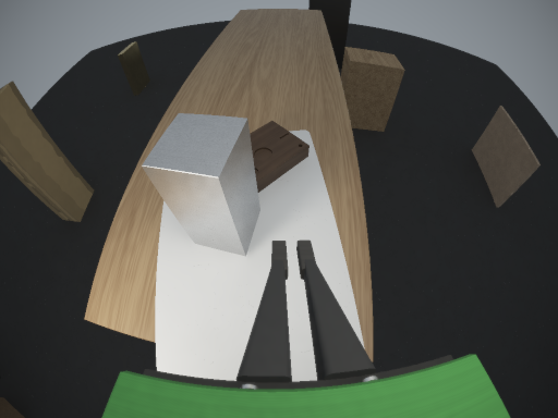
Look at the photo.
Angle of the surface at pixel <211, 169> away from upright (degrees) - 90°
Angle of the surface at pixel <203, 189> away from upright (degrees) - 0°
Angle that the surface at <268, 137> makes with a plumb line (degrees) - 90°
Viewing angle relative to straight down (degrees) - 31°
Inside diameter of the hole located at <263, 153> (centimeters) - 4 cm
